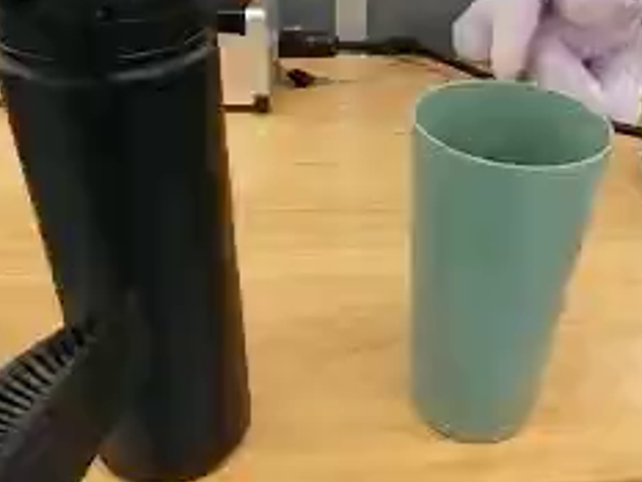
<question>Which direction, right or left, would a robot push the green cup to get it to the black flask?
(A) left
(B) right</question>
<answer>(A)</answer>
<question>If the black flask is your reference, is the green cup up or down in this image?
(A) down
(B) up</question>
<answer>(A)</answer>
<question>Is the green cup too wide to fit between gripper fingers that open to 1 in?
(A) Yes
(B) No</question>
<answer>(A)</answer>
